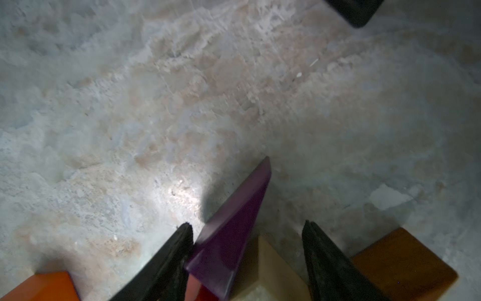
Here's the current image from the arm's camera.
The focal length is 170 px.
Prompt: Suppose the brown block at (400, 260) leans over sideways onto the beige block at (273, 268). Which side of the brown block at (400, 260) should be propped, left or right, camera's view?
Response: left

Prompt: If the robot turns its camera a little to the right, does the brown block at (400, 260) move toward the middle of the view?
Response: yes

